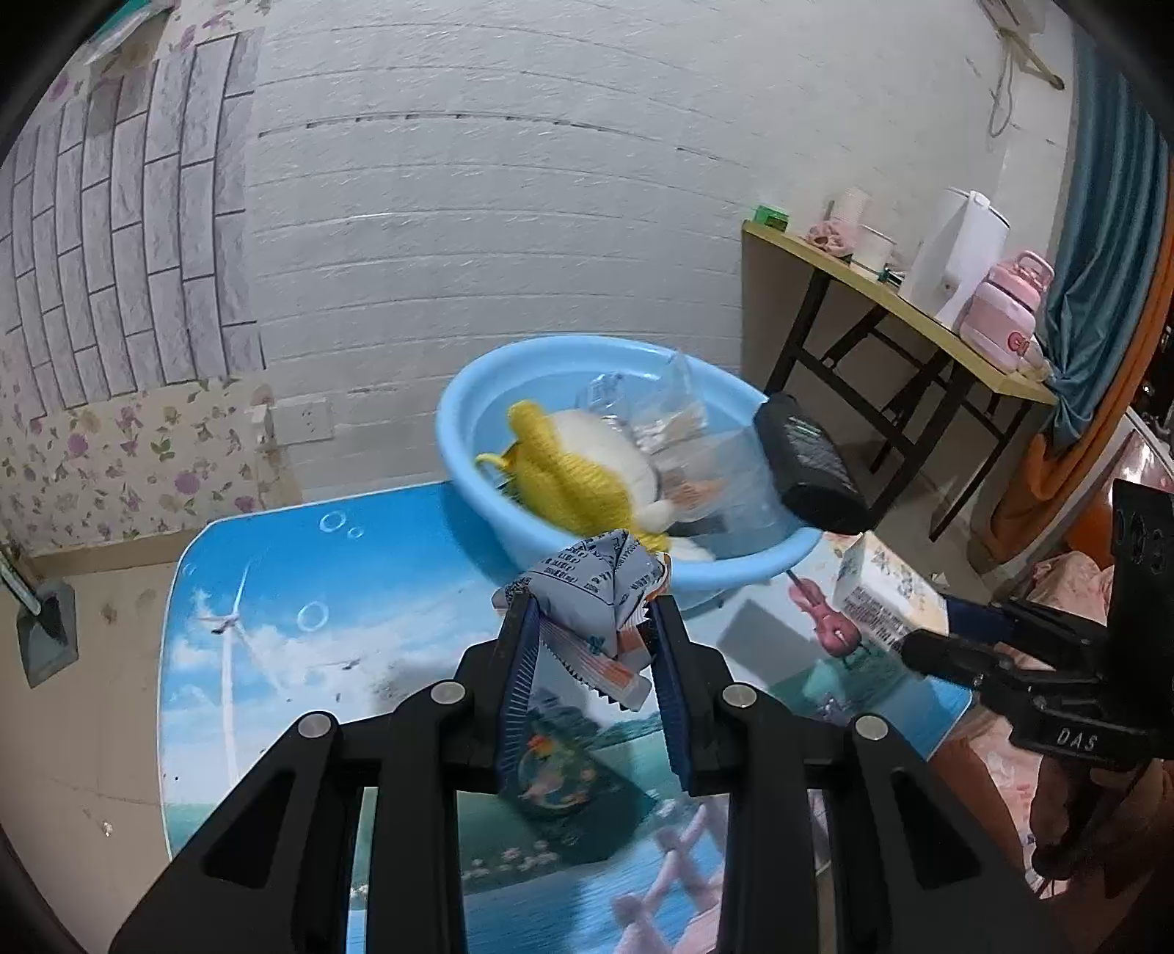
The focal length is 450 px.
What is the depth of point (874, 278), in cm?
57.5
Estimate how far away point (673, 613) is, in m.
0.110
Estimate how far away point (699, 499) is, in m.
0.237
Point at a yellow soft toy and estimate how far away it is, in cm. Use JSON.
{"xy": [601, 488], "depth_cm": 17.6}
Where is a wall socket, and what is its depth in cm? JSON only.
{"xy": [299, 422], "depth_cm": 69.0}
